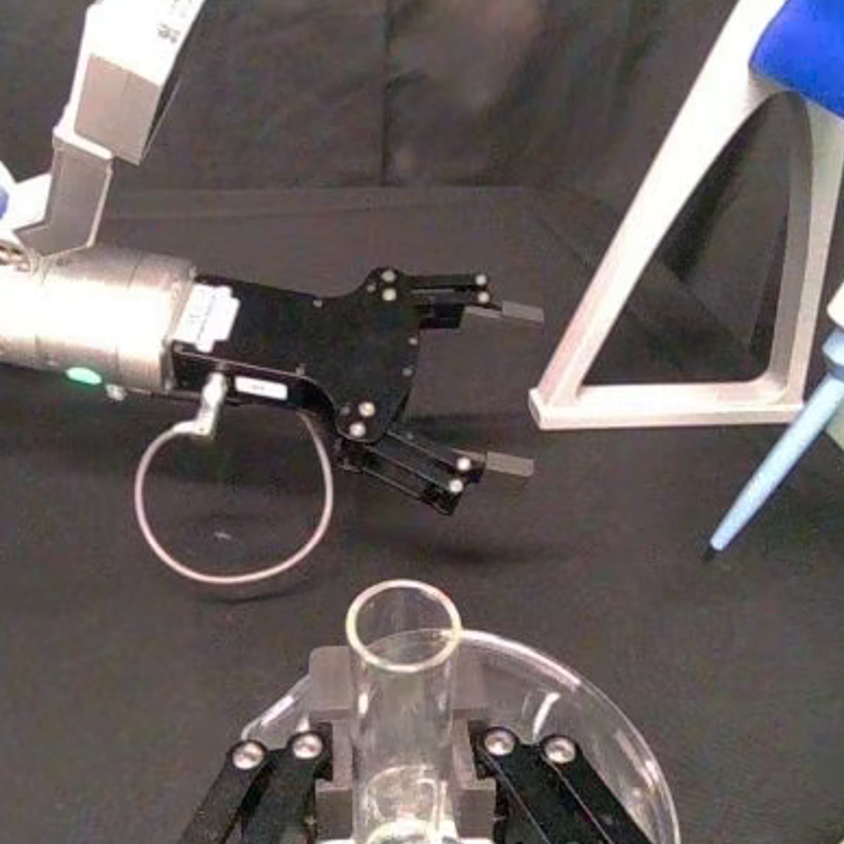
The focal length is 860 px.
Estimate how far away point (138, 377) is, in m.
0.344
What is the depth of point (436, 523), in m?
0.433
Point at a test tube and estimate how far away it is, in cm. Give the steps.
Location: (401, 623)
Opposite edges: (353, 714), (451, 711)
Span in pixels = √((451 − 353)² + (714 − 711)²) = 98 px
Physical span ≈ 1.6 cm
Distance from the camera = focal length × physical span ÷ span in pixels = 860 × 1.6 ÷ 98 = 14.0 cm
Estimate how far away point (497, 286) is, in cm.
63.0
